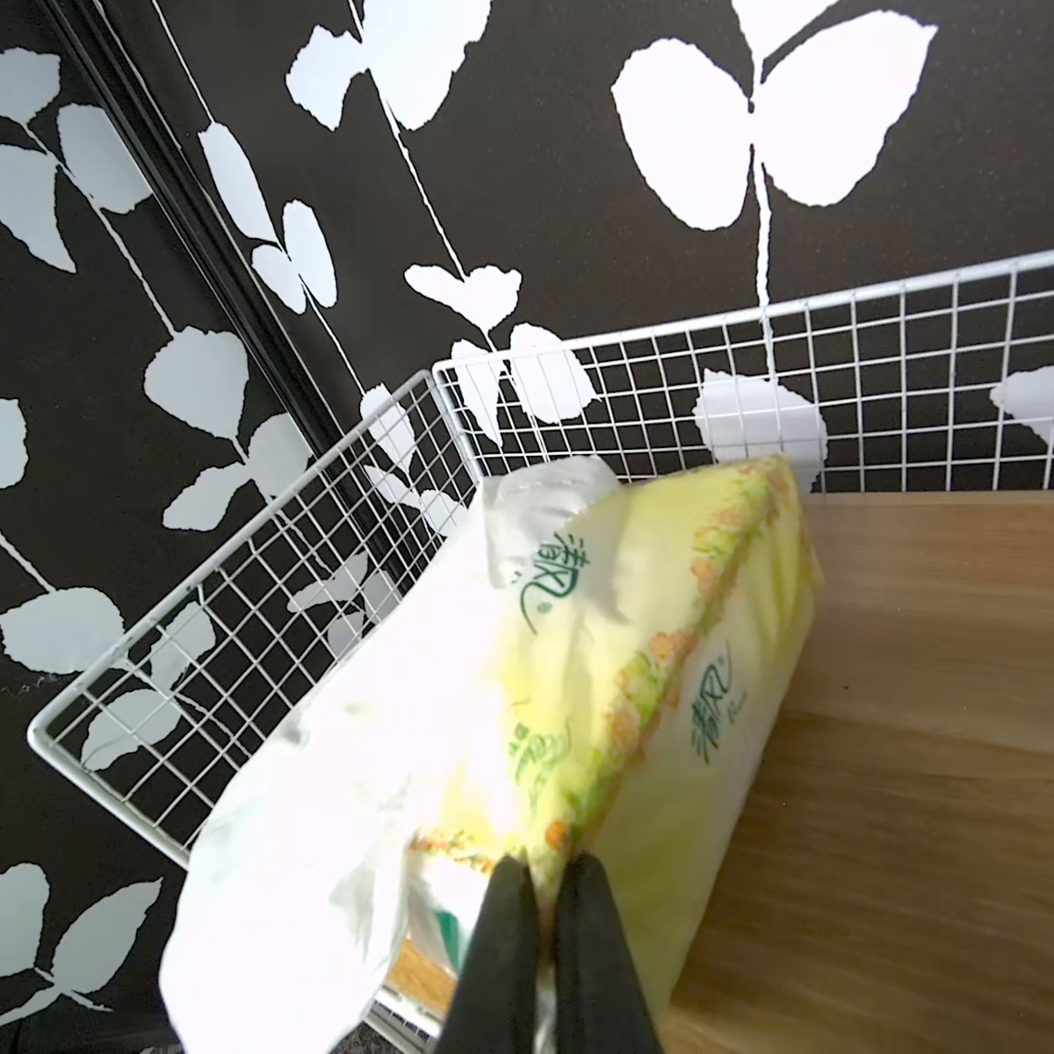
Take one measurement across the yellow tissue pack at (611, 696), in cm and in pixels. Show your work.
Actual size ≈ 6.2 cm
Endpoints: (493, 652), (761, 752)
Size in pixels = √((761 - 493)² + (752 - 652)²) = 286 px
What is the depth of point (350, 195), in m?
0.450
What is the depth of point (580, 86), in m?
0.305
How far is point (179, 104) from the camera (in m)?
0.502
